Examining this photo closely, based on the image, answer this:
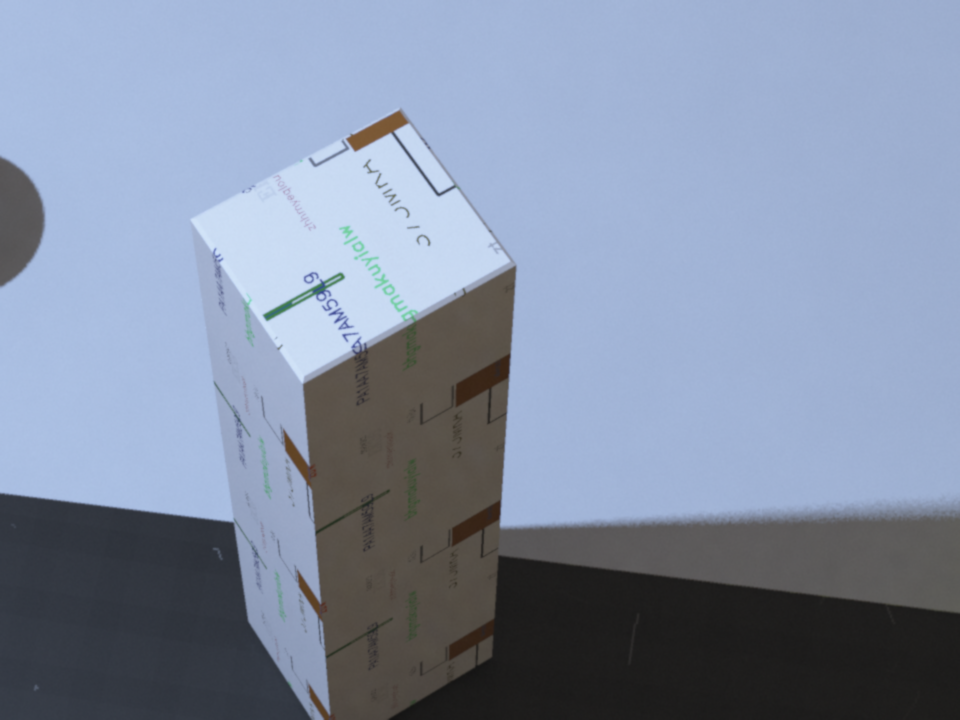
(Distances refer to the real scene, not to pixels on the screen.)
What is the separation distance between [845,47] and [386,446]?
0.27m

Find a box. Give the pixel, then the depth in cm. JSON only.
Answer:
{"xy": [362, 415], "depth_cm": 51.4}

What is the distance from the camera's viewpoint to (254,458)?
56.3cm

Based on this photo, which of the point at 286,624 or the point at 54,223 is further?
the point at 54,223

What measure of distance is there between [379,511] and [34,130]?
8.79 inches

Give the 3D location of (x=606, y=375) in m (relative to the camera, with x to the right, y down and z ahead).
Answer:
(0.032, 0.004, 0.708)

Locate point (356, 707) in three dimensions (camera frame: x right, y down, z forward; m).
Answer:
(-0.028, 0.079, 0.645)

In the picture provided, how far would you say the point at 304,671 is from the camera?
639 millimetres

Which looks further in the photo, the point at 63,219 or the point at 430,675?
the point at 63,219

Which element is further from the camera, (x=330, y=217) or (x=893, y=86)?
(x=893, y=86)

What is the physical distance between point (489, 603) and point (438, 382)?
129mm

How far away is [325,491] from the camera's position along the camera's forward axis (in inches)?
20.96

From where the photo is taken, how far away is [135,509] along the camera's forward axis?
689 millimetres

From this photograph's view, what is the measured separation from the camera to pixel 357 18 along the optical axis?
754mm

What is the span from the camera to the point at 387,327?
0.49 m

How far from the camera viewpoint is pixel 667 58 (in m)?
0.75

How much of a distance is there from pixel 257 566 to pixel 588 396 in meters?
0.12

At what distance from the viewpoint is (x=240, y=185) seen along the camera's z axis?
2.396ft
